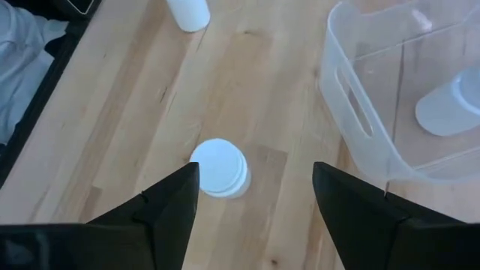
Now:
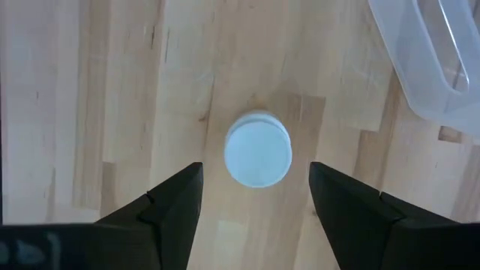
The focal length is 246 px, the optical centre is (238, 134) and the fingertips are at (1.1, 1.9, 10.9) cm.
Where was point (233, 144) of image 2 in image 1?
[203, 157]
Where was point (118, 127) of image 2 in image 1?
[115, 158]
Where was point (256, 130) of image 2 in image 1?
[221, 147]
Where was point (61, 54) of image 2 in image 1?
[93, 99]
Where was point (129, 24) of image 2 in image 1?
[149, 85]
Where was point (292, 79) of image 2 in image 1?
[261, 136]
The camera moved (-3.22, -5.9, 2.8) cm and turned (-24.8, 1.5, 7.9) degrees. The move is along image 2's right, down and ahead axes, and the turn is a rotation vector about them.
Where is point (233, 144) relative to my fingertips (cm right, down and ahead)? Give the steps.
Same point in image 1: (203, 157)
Lens distortion: small
Corrected for the turn = (203, 157) rotated by (24.8, -1.5, -7.9) degrees = (190, 53)
Disparity in y = 53 - 144 = -91 px
Pixels from centre = 53 - 134 = -81 px
Depth = (focal length · move down - pixels from centre · move ahead) / disparity = (246 · (-5.9) - (-81) · 2.8) / (-91) = (-1451.4 - (-226.8)) / (-91) = -1224.6 / (-91) = 13.5 cm
Right of the camera = (x - centre x) · depth / focal length = (233 - 238) · 13.5 / 246 = -0.3 cm
Down from the camera = (y - centre y) · depth / focal length = (144 - 134) · 13.5 / 246 = 0.5 cm
From the fingertips = (right, down, depth) - fingertips = (-0.3, 0.5, 13.5) - (1.1, 1.9, 10.9) = (-1.4, -1.4, 2.6) cm
If I closed now, would that point be between the fingertips? no
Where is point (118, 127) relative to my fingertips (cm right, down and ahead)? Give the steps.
Same point in image 1: (115, 158)
Lens distortion: small
Corrected for the turn = (115, 158) rotated by (24.8, -1.5, -7.9) degrees = (99, 67)
Disparity in y = 67 - 127 = -60 px
Pixels from centre = 67 - 134 = -67 px
Depth = (focal length · move down - pixels from centre · move ahead) / disparity = (246 · (-5.9) - (-67) · 2.8) / (-60) = (-1451.4 - (-187.6)) / (-60) = -1263.8 / (-60) = 21.1 cm
Right of the camera ≈ -10.4 cm
Down from the camera ≈ -0.6 cm
From the fingertips = (right, down, depth) - fingertips = (-10.4, -0.6, 21.1) - (1.1, 1.9, 10.9) = (-11.5, -2.5, 10.2) cm
If I closed now, would that point be between the fingertips? no
